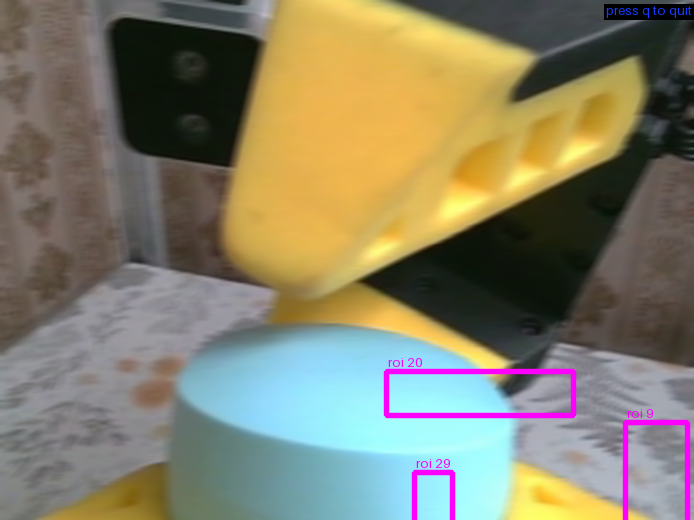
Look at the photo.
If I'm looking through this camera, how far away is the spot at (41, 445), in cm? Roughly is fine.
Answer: 54cm
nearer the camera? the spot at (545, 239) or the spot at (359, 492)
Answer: the spot at (359, 492)
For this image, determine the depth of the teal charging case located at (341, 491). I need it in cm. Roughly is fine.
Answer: 6cm
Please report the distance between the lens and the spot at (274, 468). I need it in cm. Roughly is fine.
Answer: 6cm
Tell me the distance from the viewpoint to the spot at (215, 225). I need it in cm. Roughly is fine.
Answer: 85cm
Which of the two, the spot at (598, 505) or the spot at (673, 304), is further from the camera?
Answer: the spot at (673, 304)
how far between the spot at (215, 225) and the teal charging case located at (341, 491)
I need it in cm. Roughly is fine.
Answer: 81cm
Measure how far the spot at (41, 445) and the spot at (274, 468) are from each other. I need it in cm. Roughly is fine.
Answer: 55cm
